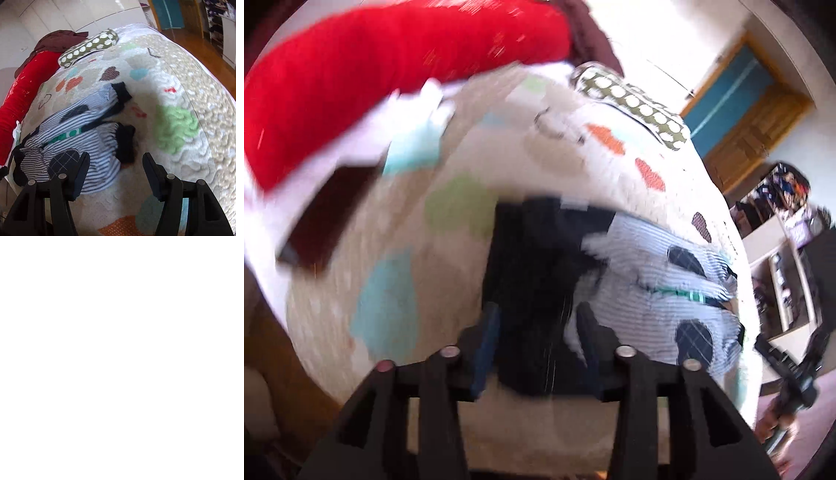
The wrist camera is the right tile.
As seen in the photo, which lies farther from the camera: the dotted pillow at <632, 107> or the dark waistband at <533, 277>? the dotted pillow
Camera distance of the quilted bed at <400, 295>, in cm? 15.4 cm
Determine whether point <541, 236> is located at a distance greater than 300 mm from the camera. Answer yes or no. no
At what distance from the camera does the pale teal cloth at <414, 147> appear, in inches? 8.8 in
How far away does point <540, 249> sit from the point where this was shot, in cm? 20.9 cm
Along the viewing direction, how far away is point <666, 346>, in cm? 22.1 cm
